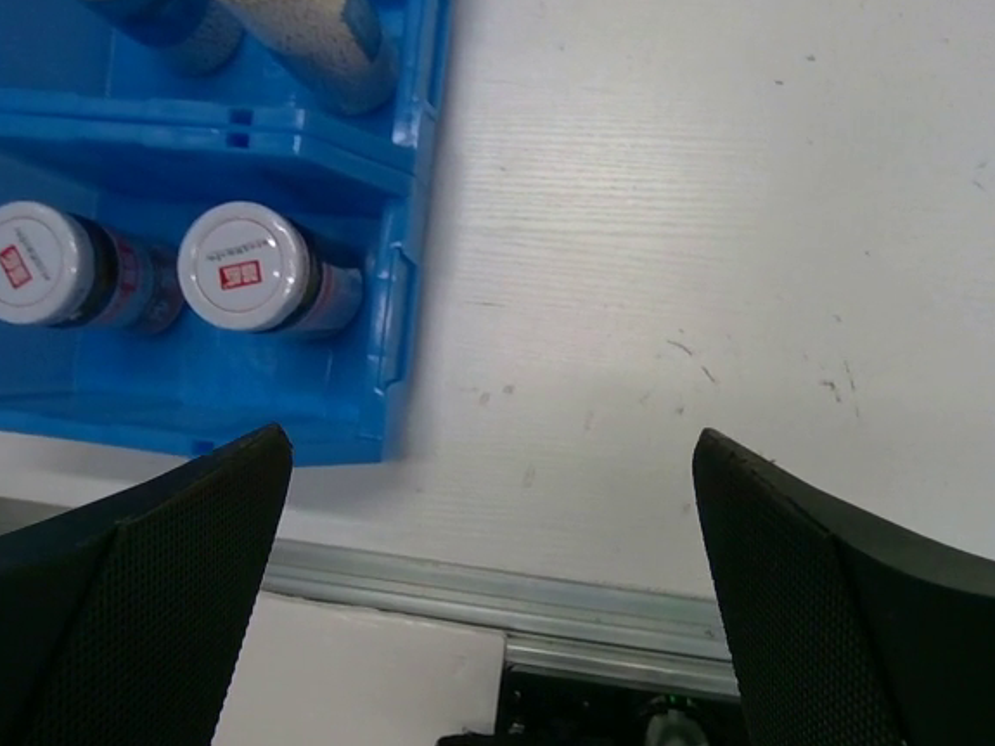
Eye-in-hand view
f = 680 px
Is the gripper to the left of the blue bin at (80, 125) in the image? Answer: no
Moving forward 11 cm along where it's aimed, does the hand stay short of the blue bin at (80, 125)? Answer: yes
